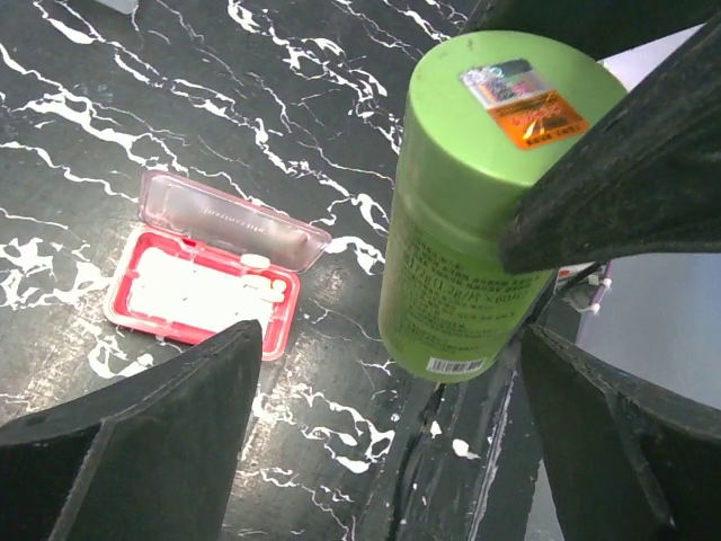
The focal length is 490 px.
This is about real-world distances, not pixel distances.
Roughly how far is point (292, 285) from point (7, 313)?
6.63 inches

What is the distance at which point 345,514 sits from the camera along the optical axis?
349mm

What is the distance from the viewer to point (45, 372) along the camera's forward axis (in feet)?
0.977

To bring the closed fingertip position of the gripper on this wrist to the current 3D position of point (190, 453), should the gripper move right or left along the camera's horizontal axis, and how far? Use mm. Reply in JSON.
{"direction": "left", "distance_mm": 44}

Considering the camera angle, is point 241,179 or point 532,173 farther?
point 241,179

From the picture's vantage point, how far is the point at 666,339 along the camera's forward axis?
1.790 ft

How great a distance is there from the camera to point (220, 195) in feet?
1.055

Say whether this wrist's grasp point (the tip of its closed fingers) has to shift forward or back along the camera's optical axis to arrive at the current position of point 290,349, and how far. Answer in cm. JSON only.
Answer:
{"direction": "forward", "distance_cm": 21.2}

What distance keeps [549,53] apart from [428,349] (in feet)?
0.263

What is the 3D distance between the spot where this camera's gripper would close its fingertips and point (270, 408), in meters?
0.223

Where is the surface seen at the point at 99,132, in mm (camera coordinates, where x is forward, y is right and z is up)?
(342, -176, 93)

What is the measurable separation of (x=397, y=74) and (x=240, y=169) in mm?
189

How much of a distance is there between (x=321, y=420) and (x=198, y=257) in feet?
0.477

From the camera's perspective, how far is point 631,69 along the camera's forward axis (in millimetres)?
601

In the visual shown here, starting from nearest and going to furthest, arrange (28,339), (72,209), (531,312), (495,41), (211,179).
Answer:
1. (495,41)
2. (28,339)
3. (72,209)
4. (211,179)
5. (531,312)

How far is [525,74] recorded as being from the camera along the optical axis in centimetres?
10.3

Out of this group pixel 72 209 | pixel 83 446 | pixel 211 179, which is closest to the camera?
pixel 83 446

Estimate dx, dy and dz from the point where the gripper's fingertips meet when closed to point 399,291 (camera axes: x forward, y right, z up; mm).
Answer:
(-20, 2, 14)

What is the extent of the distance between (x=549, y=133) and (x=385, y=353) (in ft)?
1.028

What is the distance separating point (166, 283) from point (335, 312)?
12.3 cm

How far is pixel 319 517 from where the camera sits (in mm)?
341

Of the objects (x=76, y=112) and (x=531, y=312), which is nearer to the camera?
(x=76, y=112)

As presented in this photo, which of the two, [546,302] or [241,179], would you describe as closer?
[241,179]

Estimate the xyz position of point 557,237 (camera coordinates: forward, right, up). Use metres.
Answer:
(0.085, 0.035, 0.006)

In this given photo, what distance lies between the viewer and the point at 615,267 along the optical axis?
53.5 centimetres

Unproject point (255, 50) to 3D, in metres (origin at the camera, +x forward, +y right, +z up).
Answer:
(0.408, -0.086, 0.181)

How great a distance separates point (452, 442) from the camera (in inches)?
15.77
